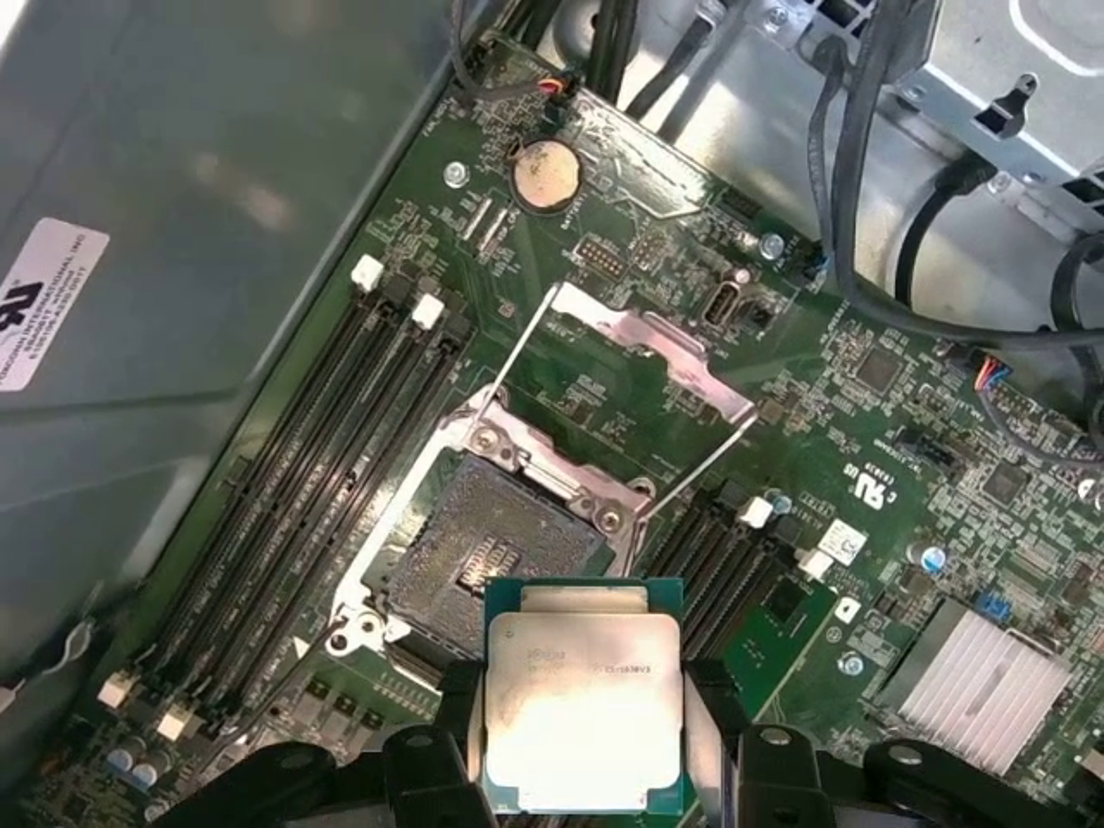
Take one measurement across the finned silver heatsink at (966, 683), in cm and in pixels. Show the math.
Physical size ≈ 4.7 cm
Edges: (913, 650), (1036, 727)
Size in the image = sqrt((1036 - 913)^2 + (727 - 650)^2) = 145 px
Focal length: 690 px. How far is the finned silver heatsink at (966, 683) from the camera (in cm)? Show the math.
Depth = focal length * physical size / size in the image = 690 * 4.7 / 145 = 22.4 cm
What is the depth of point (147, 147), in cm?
10.6
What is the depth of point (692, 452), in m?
0.221
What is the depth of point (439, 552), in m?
0.216
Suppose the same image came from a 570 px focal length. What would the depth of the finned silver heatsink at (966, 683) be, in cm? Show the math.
Depth = focal length * physical size / size in the image = 570 * 4.7 / 145 = 18.5 cm
